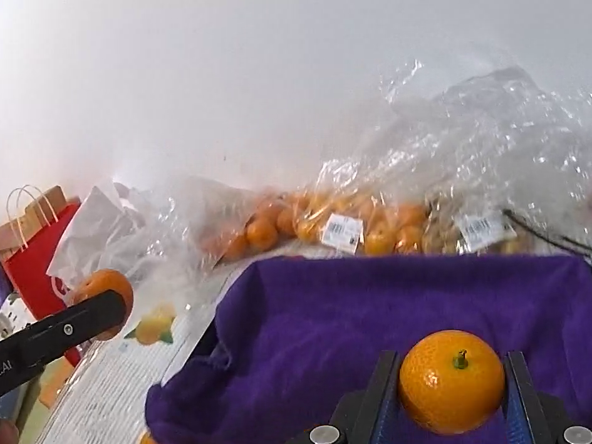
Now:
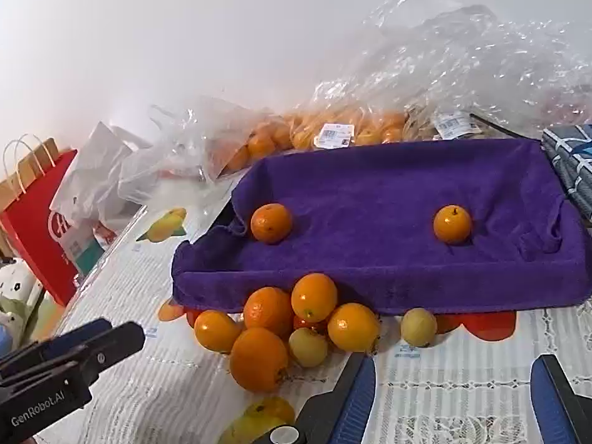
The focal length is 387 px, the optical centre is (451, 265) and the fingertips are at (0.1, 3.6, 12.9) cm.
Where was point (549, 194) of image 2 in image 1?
out of view
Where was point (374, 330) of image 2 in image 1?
out of view
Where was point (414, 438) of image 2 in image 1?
out of view
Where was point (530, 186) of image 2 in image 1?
[574, 333]
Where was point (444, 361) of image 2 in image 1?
out of view
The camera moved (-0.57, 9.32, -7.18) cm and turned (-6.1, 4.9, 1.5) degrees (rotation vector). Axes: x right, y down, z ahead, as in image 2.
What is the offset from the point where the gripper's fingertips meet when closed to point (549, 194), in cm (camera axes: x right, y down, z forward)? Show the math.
In image 1: out of view, so can't triangulate
Depth by eye ≈ 32.8 cm
Right of the camera ≈ 8.6 cm
Down from the camera ≈ -6.2 cm
From the fingertips = (right, down, depth) − fingertips = (8.6, -6.2, 32.8) − (0.1, 3.6, 12.9) = (8.5, -9.8, 19.9) cm
Would closing now pinch that exact spot? no
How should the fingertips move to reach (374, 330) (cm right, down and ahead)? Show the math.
In image 1: out of view, so can't triangulate
Depth by eye ≈ 25.1 cm
Right of the camera ≈ -5.1 cm
Down from the camera ≈ 4.4 cm
From the fingertips = (right, down, depth) − fingertips = (-5.1, 4.4, 25.1) − (0.1, 3.6, 12.9) = (-5.2, 0.8, 12.2) cm
Would closing now pinch that exact spot? no
